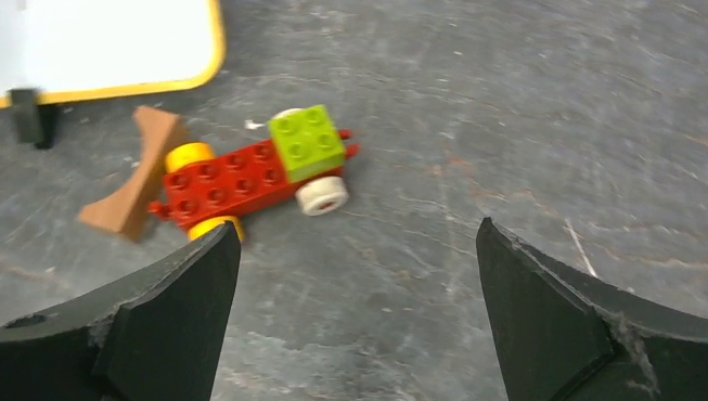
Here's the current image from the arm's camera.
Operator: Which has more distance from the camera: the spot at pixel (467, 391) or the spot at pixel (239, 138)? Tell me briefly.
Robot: The spot at pixel (239, 138) is further.
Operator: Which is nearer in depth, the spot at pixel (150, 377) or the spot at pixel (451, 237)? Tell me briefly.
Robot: The spot at pixel (150, 377) is the nearer one.
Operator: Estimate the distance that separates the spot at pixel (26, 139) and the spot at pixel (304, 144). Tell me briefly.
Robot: About 164 mm, straight-line.
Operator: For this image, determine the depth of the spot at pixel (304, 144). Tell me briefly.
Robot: The spot at pixel (304, 144) sits about 248 mm away.
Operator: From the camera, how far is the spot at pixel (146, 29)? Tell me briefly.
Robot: It's roughly 268 mm from the lens.
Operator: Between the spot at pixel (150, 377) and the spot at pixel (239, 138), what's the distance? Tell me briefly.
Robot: 226 mm
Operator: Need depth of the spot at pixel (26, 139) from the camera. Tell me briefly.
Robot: Close to 270 mm.
